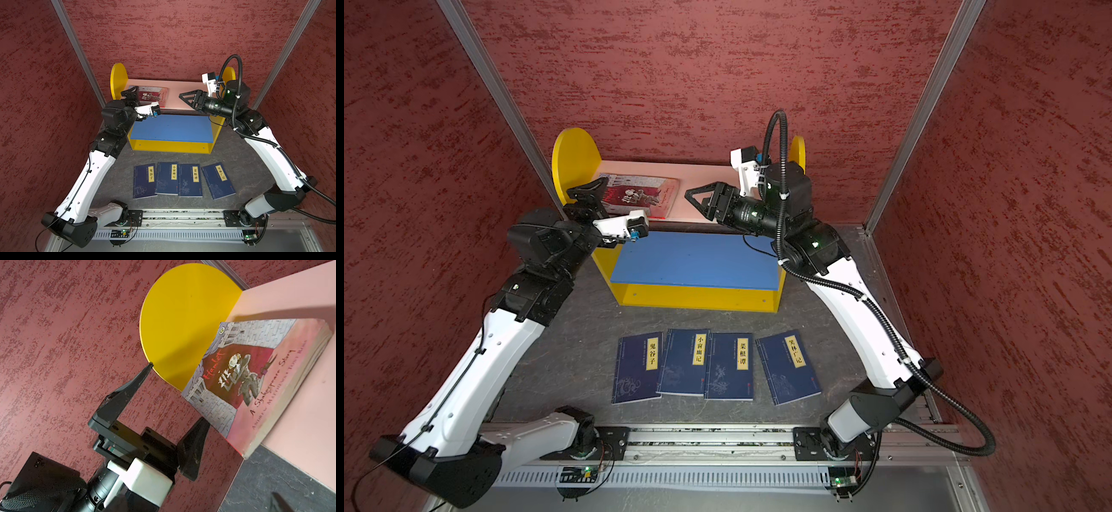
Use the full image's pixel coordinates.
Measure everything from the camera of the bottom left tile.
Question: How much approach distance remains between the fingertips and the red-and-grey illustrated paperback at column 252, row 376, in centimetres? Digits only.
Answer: 17

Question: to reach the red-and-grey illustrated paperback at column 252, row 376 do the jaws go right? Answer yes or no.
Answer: Yes.

